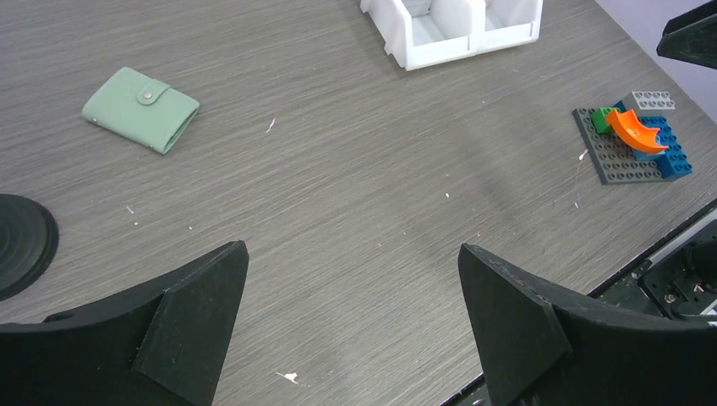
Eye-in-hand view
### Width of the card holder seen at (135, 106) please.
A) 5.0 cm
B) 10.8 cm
B) 10.8 cm

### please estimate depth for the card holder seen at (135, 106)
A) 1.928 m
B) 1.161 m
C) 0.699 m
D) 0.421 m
D) 0.421 m

